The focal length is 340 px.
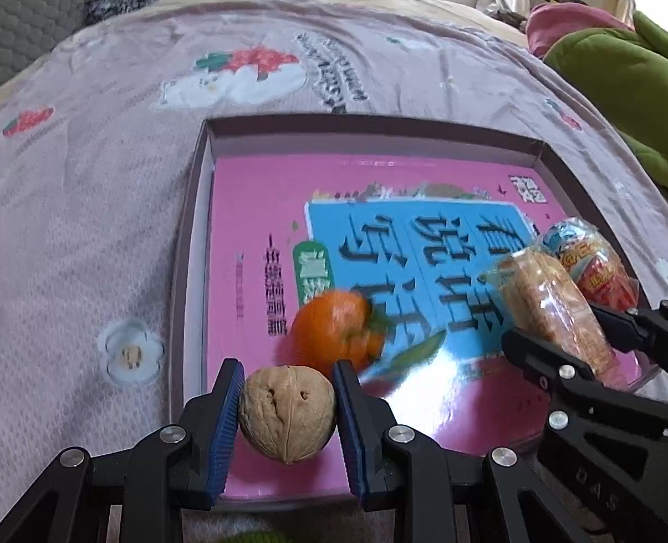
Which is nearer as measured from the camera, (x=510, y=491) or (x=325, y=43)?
(x=510, y=491)

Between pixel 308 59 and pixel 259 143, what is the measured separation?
197 millimetres

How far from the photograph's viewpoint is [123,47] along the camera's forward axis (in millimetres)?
349

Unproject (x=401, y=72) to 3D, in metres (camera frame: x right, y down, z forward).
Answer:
(0.087, -0.236, 0.356)

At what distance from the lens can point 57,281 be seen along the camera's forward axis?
14.6 centimetres

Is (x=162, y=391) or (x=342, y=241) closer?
(x=162, y=391)

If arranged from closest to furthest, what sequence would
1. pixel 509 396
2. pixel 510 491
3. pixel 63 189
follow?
1. pixel 510 491
2. pixel 509 396
3. pixel 63 189

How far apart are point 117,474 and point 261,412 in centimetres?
4.7

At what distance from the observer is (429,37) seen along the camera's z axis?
1.575 ft

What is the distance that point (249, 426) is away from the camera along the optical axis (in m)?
0.095

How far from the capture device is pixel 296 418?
0.302 ft

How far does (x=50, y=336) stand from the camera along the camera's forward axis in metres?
0.127

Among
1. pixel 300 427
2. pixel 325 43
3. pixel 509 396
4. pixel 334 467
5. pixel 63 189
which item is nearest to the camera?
pixel 300 427

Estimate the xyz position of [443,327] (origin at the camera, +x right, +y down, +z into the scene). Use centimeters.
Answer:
(5.8, 2.9, 17.2)

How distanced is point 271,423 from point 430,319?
10.8cm

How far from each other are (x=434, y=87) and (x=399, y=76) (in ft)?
0.139

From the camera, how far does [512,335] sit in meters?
0.146

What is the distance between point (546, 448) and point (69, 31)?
3.744 feet

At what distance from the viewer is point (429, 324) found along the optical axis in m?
0.171

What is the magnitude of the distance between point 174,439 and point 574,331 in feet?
0.548

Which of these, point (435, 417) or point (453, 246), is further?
point (453, 246)

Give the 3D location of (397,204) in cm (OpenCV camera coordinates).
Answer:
(4.2, -4.3, 21.9)

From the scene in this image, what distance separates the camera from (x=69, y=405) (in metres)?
0.110
